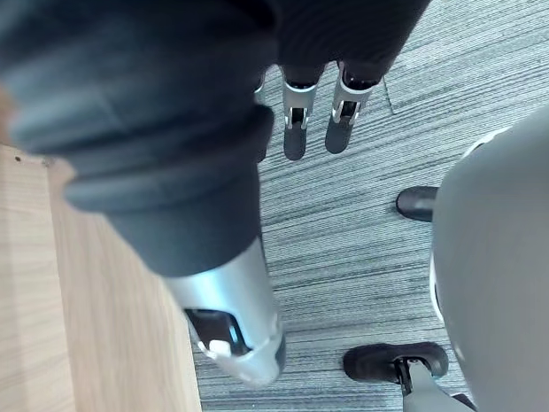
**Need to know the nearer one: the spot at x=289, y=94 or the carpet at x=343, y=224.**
the spot at x=289, y=94

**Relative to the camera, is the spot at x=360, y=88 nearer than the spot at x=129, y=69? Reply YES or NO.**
NO

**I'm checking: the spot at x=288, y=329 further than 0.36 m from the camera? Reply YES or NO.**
YES

